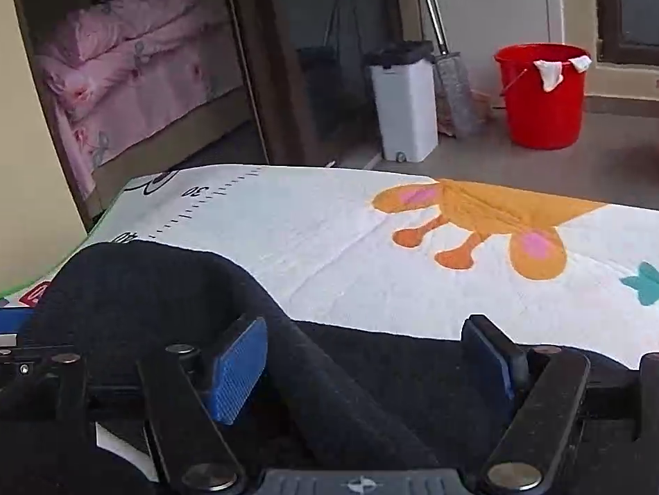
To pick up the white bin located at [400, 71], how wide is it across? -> 21.4 centimeters, roughly.
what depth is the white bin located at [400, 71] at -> I'd estimate 167.3 centimeters.
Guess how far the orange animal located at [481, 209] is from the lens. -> Somewhere near 40.6 centimeters.
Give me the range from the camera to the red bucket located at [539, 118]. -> 168.8 centimeters, roughly.
